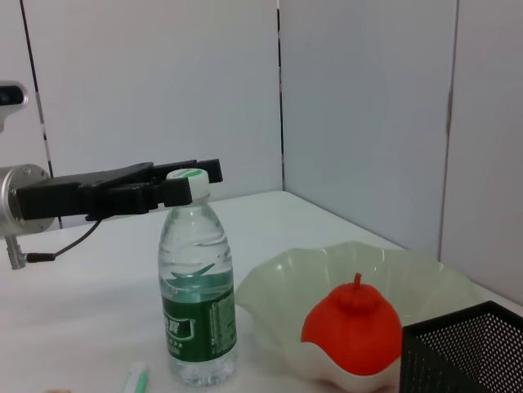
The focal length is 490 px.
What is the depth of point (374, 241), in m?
0.70
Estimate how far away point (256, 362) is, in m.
0.44
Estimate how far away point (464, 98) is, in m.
0.54
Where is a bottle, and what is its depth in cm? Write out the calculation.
Pixel: (194, 261)
Opposite edges: (159, 280), (232, 275)
Apparent size = √((232 - 159)² + (280 - 275)²) = 73 px
Physical size ≈ 5.8 cm
Distance from the camera = focal length × physical size / apparent size = 490 × 5.8 / 73 = 38.9 cm
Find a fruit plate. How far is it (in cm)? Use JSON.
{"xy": [282, 290], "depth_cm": 50.8}
